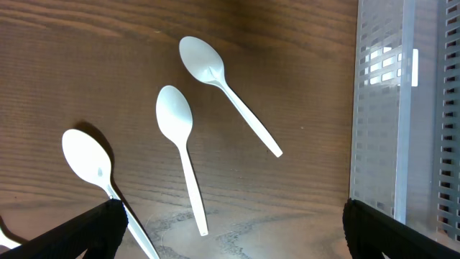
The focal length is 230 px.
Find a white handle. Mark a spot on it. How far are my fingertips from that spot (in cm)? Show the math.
Where the fingertips would meet: at (229, 212), depth ≈ 9.5 cm
White handle: at (190, 180), depth ≈ 25.7 cm
Forward = object depth - fingertip depth = 25.7 - 9.5 = 16.2 cm
Right of the fingertips ≈ -4.4 cm
Down from the fingertips ≈ 2.2 cm
Straight-line distance = sqrt(forward^2 + right^2 + down^2) = sqrt(16.2^2 + (-4.4)^2 + 2.2^2) = 16.9 cm
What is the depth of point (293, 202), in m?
0.267
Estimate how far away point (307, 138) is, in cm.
26.9
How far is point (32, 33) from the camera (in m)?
0.242
